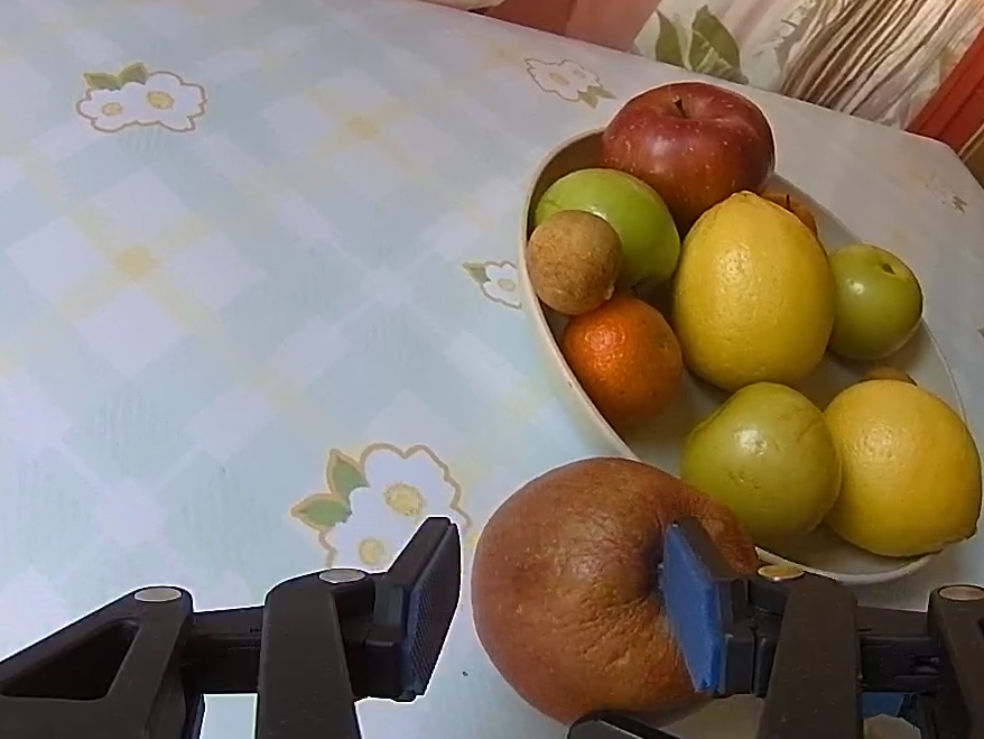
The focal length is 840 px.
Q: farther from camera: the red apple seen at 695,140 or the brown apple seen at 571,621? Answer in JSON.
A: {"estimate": "red apple"}
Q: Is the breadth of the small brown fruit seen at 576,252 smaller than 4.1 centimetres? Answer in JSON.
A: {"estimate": true}
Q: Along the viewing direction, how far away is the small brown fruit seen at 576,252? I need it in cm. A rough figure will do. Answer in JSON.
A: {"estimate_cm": 22}
